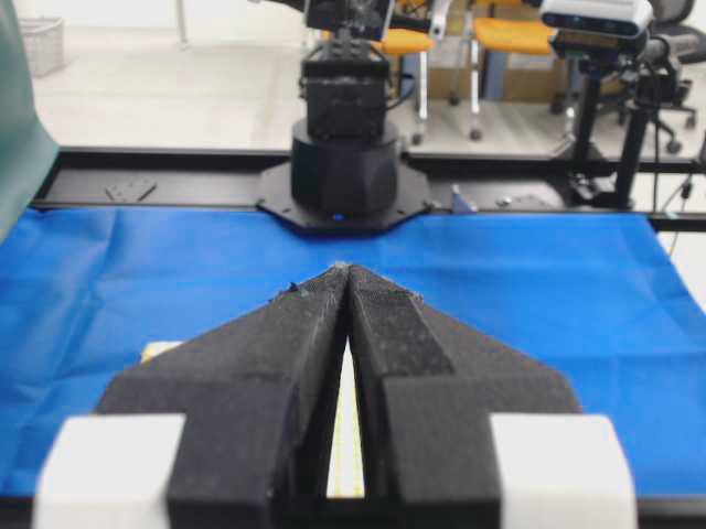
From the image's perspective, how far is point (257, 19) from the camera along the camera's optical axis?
455.8 cm

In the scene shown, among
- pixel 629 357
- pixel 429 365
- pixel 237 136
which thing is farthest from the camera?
pixel 237 136

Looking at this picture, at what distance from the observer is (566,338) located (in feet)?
2.02

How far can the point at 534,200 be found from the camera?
855mm

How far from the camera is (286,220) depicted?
0.77 metres

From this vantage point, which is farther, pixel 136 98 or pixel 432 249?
pixel 136 98

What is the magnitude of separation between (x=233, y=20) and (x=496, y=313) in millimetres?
4322

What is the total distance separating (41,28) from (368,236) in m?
3.96

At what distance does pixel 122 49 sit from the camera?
4612mm

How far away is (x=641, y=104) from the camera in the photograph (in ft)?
2.47

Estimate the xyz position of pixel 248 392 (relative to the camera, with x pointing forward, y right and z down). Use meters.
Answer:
(0.077, -0.010, 0.015)

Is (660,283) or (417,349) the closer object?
(417,349)

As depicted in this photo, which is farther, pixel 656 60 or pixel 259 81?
pixel 259 81

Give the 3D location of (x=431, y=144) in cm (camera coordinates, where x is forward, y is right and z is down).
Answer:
(331.3, 43.0, -54.5)

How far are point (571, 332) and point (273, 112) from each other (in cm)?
319.4

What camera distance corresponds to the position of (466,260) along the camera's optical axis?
716 mm

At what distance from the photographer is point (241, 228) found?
77.0 cm

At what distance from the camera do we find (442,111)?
12.106 ft

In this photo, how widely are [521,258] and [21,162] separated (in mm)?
510

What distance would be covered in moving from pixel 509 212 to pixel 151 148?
47.3 cm

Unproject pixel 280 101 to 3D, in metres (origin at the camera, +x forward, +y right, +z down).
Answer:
(3.795, -0.325, -0.857)

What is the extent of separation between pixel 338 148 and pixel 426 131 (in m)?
2.82

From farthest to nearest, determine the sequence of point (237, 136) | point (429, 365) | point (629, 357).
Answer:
point (237, 136) > point (629, 357) > point (429, 365)
